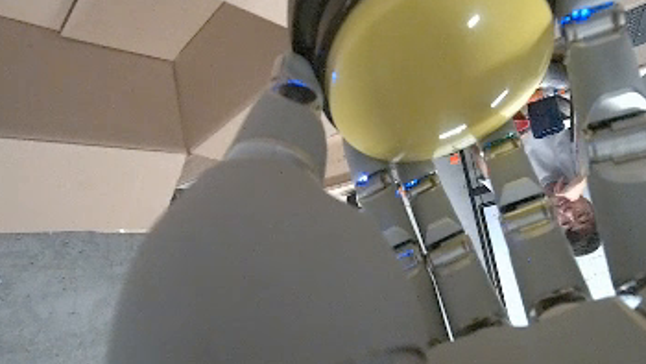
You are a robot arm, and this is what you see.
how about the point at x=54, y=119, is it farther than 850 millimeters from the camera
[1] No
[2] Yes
1

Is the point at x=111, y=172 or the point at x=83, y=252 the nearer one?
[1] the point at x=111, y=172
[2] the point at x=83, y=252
1

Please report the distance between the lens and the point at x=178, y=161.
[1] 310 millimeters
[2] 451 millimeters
2

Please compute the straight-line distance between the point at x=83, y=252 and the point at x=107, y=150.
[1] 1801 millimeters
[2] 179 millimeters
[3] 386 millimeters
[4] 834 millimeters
4

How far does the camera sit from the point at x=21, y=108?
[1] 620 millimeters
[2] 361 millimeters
2

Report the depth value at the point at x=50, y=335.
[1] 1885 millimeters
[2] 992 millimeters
2

